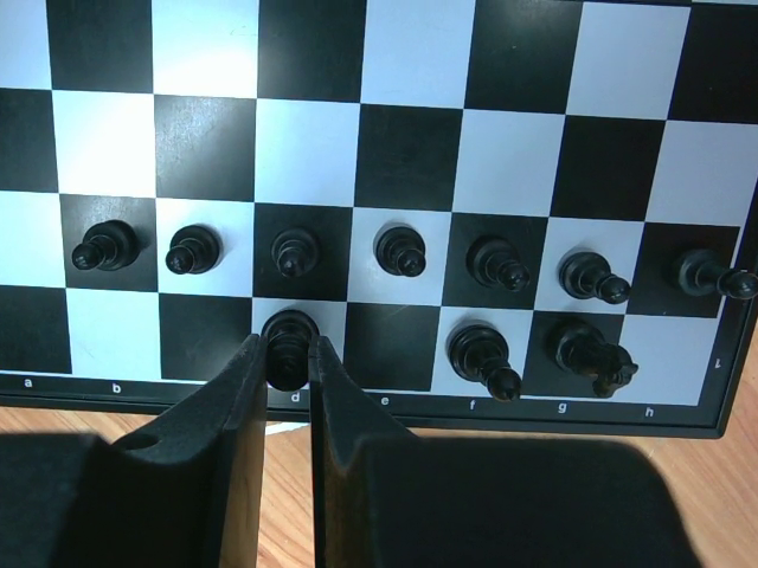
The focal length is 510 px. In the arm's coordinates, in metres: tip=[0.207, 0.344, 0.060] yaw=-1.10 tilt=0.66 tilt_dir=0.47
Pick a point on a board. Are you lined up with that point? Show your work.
Board: pixel (567, 127)
Where the gripper would land if lowered vertically: (292, 330)
Offset right in the image: about 0.084 m
Offset up in the image: about 0.064 m
Image right, in the arm's axes = (cos(yaw), sin(yaw)) = (cos(-1.10), sin(-1.10)) = (0.454, -0.891)
Image up, in the arm's axes = (-sin(yaw), cos(yaw)) = (0.891, 0.454)
Move = offset right * image right + offset up * image up = 0.084 * (0.454, -0.891) + 0.064 * (0.891, 0.454) = (0.095, -0.046) m
Target = tip + move = (0.207, 0.344) + (0.095, -0.046) = (0.302, 0.298) m
Distance to move = sqrt(0.095^2 + (-0.046)^2) = 0.106 m
Lined up (within 0.02 m)? 0.106 >= 0.02, so no
